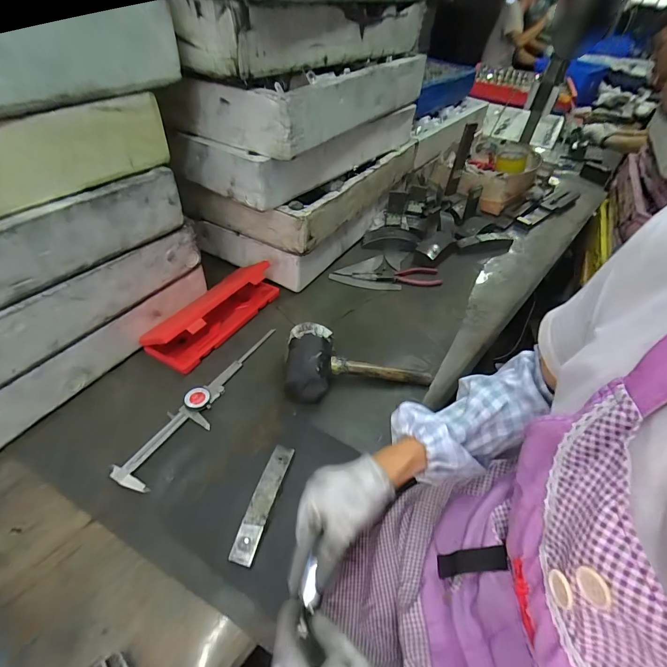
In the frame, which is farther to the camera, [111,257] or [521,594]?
[111,257]

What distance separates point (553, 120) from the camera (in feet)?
6.028

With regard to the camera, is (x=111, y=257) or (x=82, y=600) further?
(x=111, y=257)

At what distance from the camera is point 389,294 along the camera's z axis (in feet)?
2.581

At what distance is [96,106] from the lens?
16.55 inches

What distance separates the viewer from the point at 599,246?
50.43 inches

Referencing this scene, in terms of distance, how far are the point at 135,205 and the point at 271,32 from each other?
309mm

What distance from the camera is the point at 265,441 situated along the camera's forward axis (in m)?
0.512

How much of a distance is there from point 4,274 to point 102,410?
0.223 metres

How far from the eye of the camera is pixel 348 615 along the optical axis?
1.733 ft

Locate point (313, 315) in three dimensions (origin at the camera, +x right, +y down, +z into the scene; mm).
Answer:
(-39, -35, 710)

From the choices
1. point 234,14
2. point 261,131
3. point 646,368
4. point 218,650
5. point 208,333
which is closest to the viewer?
point 646,368

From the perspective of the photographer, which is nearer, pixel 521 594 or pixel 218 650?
pixel 521 594

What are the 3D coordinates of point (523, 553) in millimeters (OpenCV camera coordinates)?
(146, 169, 280)

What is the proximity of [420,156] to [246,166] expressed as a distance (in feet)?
2.296

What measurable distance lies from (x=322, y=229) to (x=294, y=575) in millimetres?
560

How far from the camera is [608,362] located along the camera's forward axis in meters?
0.255

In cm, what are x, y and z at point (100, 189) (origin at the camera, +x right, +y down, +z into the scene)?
(-29.1, -18.0, 45.7)

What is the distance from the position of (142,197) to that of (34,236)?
5.44 inches

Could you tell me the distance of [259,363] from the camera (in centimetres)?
61.7

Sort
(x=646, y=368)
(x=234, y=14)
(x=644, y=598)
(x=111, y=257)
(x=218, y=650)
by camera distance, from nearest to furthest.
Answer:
1. (x=644, y=598)
2. (x=646, y=368)
3. (x=218, y=650)
4. (x=234, y=14)
5. (x=111, y=257)

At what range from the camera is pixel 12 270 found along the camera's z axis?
41.1 centimetres

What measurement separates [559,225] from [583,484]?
3.665 feet
